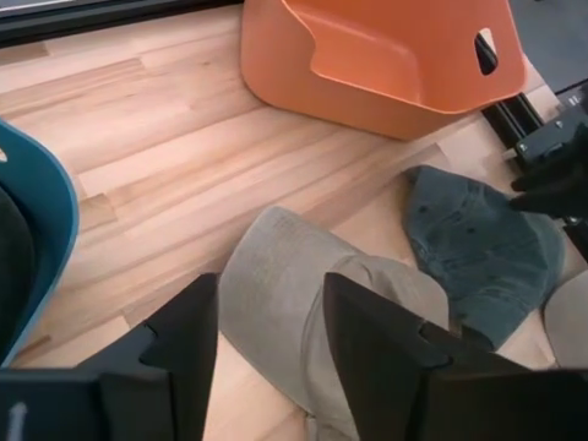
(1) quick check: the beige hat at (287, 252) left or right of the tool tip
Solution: right
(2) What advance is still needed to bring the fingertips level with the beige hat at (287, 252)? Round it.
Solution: 19 cm
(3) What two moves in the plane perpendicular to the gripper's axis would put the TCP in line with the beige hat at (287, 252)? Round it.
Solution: 3 cm right, then 7 cm down
